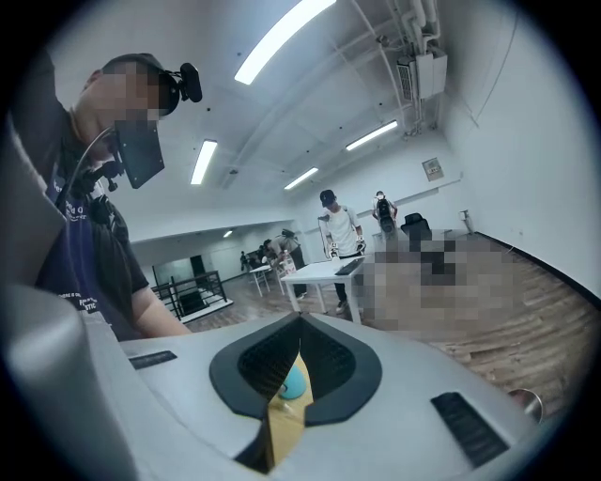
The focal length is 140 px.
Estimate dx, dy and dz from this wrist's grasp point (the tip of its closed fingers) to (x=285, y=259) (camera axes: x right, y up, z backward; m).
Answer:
(-0.149, -0.187, -1.594)

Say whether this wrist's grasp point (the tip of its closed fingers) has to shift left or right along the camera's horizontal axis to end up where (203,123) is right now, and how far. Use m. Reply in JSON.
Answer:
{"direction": "left", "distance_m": 1.939}

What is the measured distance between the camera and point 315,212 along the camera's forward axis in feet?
19.77

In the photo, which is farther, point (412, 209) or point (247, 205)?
point (247, 205)

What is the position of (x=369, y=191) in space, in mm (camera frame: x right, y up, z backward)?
(2445, 1669, -4399)

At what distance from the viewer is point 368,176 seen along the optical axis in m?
4.31

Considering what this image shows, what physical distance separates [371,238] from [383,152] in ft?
9.63

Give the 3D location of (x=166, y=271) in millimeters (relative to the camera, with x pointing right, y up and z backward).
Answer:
(-7044, -1718, -5912)

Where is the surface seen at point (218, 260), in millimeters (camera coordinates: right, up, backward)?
(-3844, -1001, -6301)

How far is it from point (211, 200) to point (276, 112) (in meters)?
3.23

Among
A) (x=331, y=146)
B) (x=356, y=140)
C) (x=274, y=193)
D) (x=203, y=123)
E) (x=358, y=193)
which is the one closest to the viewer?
(x=203, y=123)

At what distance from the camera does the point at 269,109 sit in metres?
2.29

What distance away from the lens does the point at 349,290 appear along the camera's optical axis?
3.821 ft

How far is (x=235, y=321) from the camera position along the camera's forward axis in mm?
2701

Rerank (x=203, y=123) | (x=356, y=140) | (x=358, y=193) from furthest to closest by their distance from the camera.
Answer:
(x=358, y=193) > (x=356, y=140) > (x=203, y=123)

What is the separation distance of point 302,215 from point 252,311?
181.83 inches

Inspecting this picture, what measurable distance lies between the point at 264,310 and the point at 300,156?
444.5 centimetres

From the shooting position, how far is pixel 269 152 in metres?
3.57

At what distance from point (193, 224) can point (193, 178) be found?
166.9 cm

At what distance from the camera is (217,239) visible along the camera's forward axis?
6.42 metres

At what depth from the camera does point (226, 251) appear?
6.62 metres

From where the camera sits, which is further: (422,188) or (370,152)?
(370,152)

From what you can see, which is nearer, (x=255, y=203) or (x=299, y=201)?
(x=255, y=203)

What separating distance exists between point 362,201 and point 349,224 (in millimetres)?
3353

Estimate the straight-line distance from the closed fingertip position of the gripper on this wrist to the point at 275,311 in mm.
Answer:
3071

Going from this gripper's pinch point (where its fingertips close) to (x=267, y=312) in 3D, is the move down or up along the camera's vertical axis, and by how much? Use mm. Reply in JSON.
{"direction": "down", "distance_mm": 1518}

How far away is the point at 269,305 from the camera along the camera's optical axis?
3.19 m
